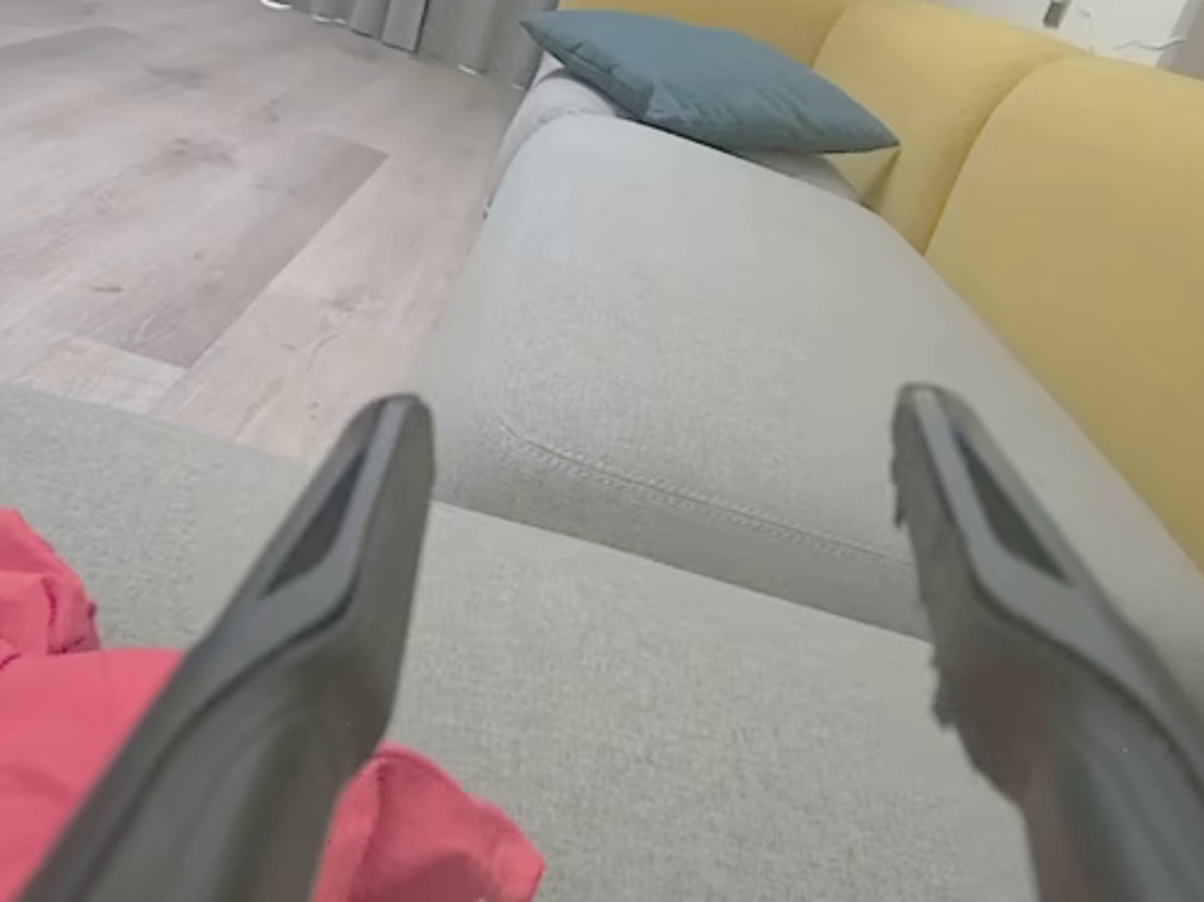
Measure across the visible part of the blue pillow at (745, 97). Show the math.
True size ≈ 63.8 cm
Opposite edges: (523, 20), (892, 148)
Size in the image = √((892 − 523)² + (148 − 20)²) = 391 px
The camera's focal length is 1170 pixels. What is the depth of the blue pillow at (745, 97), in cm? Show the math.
Distance from the camera = focal length × true size ÷ size in the image = 1170 × 63.8 ÷ 391 = 190.9 cm
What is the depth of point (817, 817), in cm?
37.1
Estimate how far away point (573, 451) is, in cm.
66.8
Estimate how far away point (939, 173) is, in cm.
176.4
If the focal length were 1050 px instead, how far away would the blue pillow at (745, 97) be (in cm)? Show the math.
Distance from the camera = focal length × true size ÷ size in the image = 1050 × 63.8 ÷ 391 = 171.3 cm
